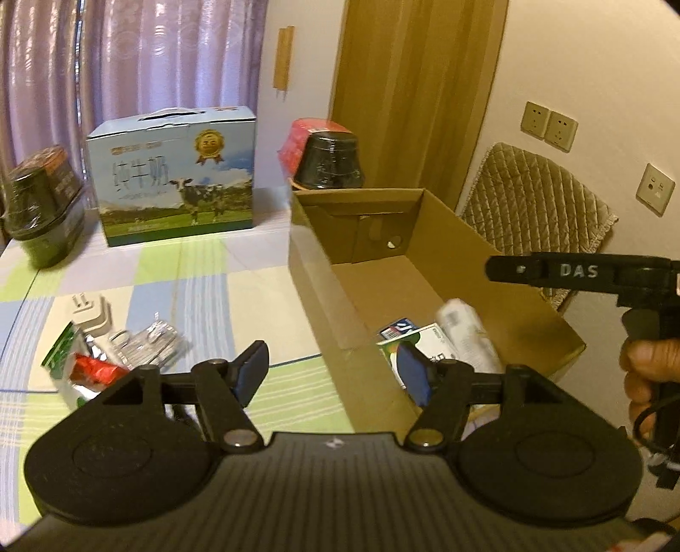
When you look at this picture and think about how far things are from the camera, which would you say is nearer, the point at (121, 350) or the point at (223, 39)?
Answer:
the point at (121, 350)
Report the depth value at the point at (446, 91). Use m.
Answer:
0.709 m
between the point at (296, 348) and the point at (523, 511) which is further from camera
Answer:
the point at (296, 348)
